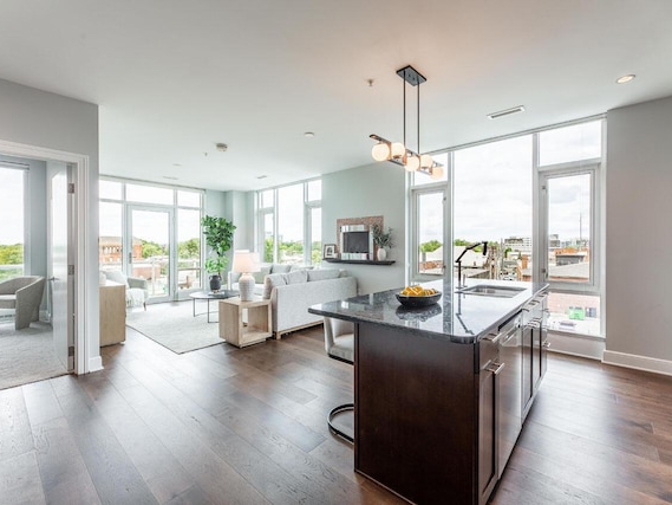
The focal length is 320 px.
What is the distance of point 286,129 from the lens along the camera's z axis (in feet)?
13.4

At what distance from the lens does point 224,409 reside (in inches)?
98.9

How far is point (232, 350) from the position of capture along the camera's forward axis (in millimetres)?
3947

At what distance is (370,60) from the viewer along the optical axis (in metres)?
2.57

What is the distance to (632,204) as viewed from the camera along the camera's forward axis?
349 centimetres

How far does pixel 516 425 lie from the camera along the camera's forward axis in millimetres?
2027

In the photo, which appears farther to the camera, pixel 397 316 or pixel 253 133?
pixel 253 133

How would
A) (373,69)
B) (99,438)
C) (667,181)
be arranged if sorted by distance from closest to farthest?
(99,438) → (373,69) → (667,181)

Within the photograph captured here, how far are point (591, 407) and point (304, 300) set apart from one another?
330 centimetres

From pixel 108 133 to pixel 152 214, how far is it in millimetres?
3394

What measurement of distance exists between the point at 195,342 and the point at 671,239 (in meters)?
5.38

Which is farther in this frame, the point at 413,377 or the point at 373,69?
the point at 373,69

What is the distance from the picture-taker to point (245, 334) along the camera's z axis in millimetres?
4336

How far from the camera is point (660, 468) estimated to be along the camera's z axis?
195cm

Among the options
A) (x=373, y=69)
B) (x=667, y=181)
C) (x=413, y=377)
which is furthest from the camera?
(x=667, y=181)

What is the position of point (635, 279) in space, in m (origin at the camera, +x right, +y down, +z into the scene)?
(3.09, 0.28, 3.48)

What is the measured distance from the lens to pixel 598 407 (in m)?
2.67

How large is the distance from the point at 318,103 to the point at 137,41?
164 cm

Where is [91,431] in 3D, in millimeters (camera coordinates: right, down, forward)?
(-1701, 1239, 2183)

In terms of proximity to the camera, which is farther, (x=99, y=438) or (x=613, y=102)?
(x=613, y=102)

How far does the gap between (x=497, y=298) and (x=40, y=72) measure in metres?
4.04

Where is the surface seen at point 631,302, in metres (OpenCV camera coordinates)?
(3.07, 0.52, 3.51)

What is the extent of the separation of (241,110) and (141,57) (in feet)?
3.73
